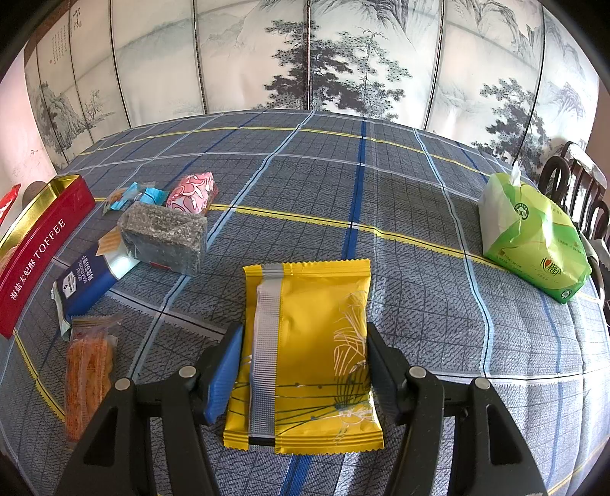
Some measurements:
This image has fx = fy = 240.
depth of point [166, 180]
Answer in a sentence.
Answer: Relative to the camera, point [166, 180] sits at a depth of 0.235 metres.
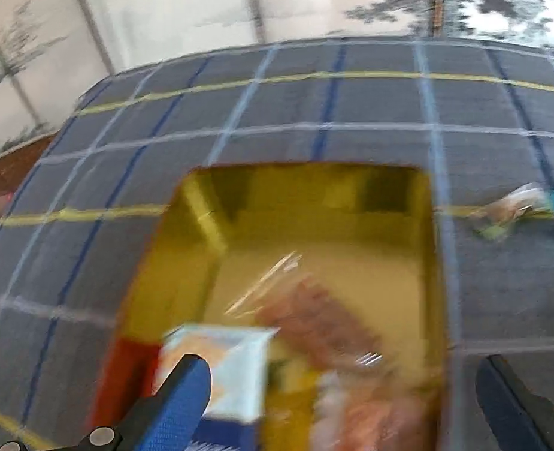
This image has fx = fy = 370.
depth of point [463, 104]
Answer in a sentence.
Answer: Relative to the camera, point [463, 104] sits at a depth of 0.337 metres.
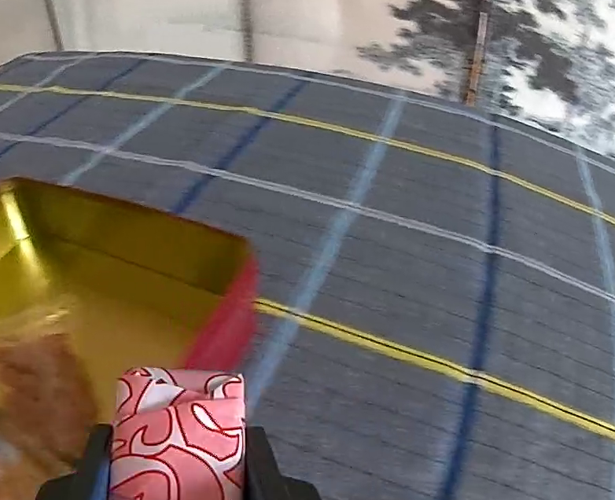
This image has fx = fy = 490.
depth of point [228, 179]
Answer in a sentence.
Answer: Relative to the camera, point [228, 179] sits at a depth of 0.349 metres.
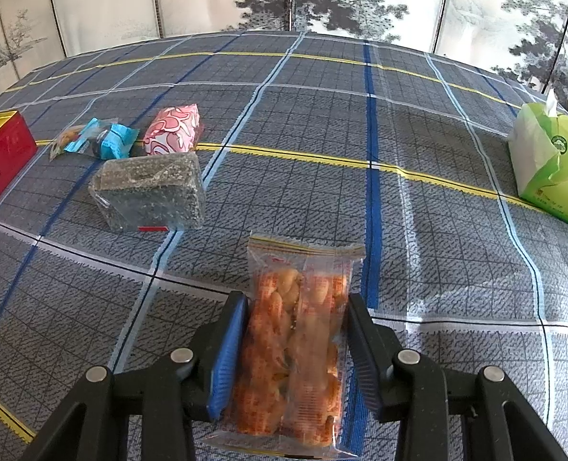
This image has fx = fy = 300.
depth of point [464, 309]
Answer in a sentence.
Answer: Relative to the camera, point [464, 309] sits at a depth of 0.121 metres.
